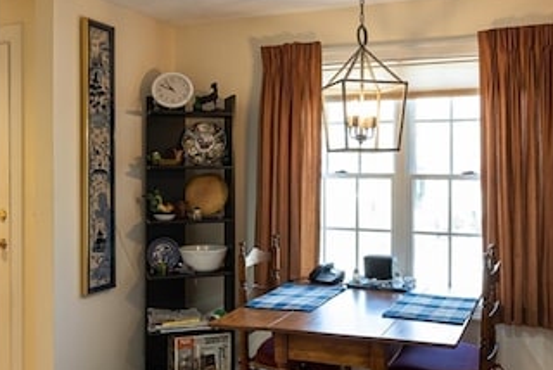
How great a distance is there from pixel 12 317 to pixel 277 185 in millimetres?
1733

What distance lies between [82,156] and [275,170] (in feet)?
3.71

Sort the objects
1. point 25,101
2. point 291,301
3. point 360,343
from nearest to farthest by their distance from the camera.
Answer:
point 360,343 → point 291,301 → point 25,101

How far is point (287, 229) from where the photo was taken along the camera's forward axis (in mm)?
3529

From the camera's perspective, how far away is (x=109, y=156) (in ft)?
11.6

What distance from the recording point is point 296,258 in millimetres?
3505

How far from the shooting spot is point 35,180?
335cm

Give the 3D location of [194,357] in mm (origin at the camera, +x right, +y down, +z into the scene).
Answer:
(-492, 1069, 3606)

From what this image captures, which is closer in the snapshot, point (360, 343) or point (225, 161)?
point (360, 343)

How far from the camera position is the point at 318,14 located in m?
3.54

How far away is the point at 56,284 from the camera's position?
10.7 ft

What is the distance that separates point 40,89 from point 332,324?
206cm

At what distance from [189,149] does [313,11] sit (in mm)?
1214

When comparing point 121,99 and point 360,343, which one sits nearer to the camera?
point 360,343

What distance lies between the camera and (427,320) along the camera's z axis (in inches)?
96.3

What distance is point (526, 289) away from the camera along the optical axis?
2.91 m

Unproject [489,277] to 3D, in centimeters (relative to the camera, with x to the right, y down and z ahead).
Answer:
(95, 41, 237)

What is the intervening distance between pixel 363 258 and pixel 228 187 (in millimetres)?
1019

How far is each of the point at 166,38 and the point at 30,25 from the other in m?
0.92

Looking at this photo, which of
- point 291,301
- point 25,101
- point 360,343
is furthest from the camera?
point 25,101

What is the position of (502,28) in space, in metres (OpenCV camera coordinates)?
(1.27, -0.88, 2.96)

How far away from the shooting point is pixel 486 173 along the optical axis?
2999 mm

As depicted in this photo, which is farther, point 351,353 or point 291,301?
point 291,301
